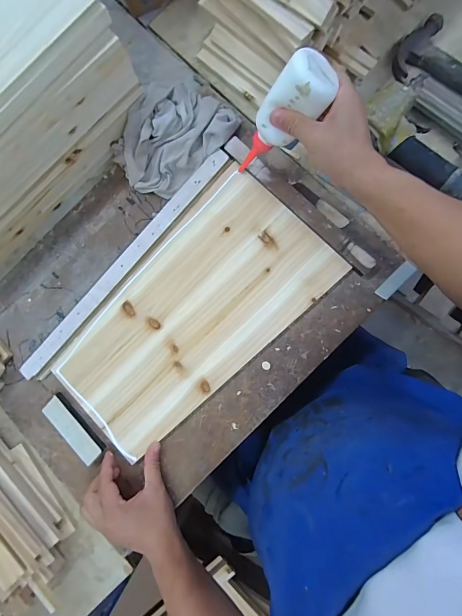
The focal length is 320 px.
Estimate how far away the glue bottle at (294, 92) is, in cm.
41.3
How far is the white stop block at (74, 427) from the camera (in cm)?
48.1
